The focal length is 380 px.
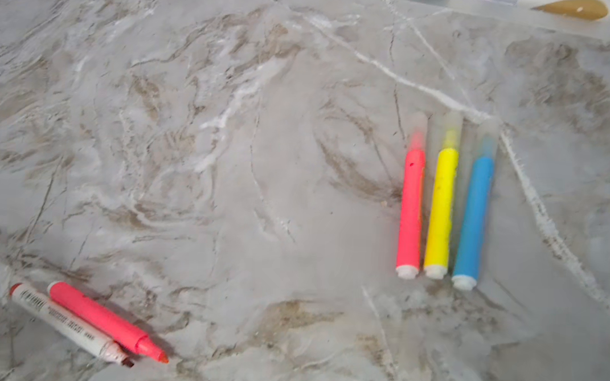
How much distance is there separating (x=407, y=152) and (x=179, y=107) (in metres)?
0.224

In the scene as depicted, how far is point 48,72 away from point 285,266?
36.6 centimetres

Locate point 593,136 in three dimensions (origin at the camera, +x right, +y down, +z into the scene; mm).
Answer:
(221, -37, 323)

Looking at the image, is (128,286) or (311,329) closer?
(311,329)

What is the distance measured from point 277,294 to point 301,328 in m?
0.030

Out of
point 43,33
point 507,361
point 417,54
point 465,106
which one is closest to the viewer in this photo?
point 507,361

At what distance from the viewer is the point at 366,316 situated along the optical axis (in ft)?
0.891

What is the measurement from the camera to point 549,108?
1.114ft

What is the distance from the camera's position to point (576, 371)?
0.804 feet

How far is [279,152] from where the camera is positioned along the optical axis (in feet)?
1.138

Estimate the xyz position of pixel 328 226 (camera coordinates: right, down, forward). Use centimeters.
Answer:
(1.7, 2.9, 30.8)

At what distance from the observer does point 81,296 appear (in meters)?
0.289

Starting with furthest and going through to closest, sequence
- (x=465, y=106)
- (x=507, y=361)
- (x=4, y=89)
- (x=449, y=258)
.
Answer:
(x=4, y=89), (x=465, y=106), (x=449, y=258), (x=507, y=361)

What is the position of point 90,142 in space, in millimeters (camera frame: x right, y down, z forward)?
(-219, -45, 378)

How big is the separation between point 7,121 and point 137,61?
0.157 metres

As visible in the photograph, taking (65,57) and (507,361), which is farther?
(65,57)

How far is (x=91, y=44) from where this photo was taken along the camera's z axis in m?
0.449

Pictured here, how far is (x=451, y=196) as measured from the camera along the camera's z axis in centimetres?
29.7

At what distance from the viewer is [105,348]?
10.38 inches

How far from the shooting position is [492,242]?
0.949ft

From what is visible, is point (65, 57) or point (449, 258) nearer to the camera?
point (449, 258)

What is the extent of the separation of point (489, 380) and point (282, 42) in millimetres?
337

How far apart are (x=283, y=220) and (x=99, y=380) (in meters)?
0.182
